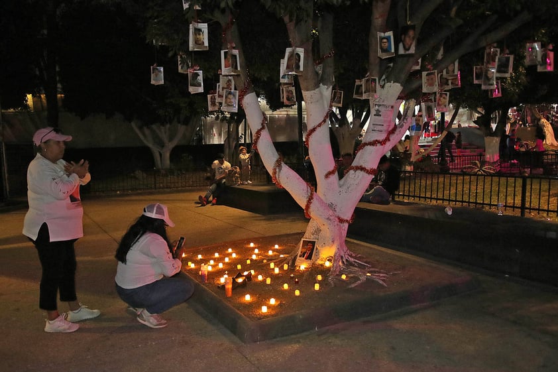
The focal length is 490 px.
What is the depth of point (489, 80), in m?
7.102
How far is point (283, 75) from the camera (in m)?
6.398
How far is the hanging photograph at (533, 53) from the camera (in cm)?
712.5
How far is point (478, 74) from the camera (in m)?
7.309
